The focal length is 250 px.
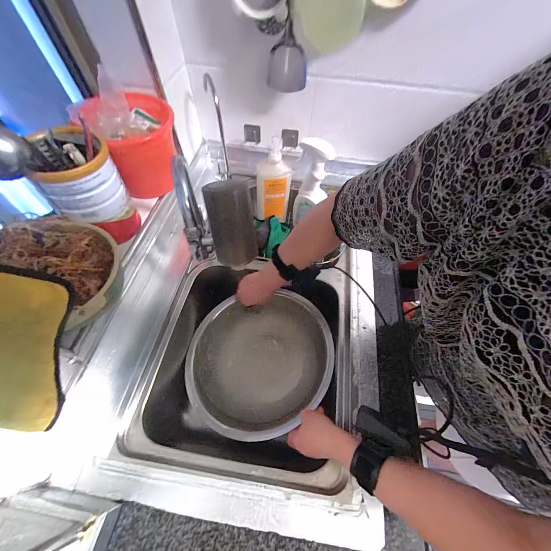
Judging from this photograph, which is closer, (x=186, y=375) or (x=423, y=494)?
(x=423, y=494)

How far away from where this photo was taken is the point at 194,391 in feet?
1.75

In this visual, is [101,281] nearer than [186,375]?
Yes

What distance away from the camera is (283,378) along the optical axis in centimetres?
57.9

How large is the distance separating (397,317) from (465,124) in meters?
0.40

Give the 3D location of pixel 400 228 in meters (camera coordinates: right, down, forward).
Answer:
(0.144, -0.053, 0.282)

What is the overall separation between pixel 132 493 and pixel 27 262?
14.38 inches

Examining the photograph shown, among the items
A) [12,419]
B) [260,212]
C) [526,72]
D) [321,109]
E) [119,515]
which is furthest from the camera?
[260,212]

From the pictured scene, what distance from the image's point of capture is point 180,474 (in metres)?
0.38

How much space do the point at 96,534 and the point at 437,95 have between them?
2.971 feet

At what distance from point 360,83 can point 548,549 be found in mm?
729

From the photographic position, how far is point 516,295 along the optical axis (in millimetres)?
205

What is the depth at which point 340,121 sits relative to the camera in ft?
2.07

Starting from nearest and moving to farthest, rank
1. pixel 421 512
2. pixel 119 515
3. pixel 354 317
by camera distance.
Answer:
pixel 421 512 < pixel 119 515 < pixel 354 317

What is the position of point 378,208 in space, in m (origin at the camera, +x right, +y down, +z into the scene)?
(0.124, -0.080, 0.296)

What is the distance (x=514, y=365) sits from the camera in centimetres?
21.6

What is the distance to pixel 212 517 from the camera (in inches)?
13.80

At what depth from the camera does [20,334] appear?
24.9 centimetres

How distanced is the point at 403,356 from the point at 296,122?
623 millimetres

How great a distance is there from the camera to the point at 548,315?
0.602 feet

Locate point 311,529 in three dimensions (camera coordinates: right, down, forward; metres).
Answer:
(0.052, 0.360, 0.346)

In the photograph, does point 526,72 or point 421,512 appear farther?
point 421,512

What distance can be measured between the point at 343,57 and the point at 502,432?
0.68 m
